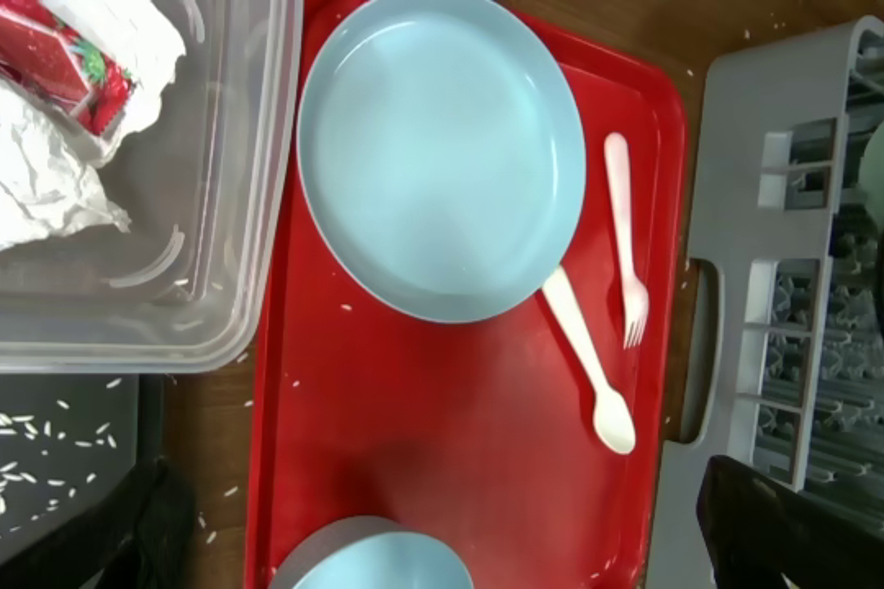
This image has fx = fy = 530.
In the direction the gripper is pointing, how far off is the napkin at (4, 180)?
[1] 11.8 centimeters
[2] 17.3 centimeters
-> 1
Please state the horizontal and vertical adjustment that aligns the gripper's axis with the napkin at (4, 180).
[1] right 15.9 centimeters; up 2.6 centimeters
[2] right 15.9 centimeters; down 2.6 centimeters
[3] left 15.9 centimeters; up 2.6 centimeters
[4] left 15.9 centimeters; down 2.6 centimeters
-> 3
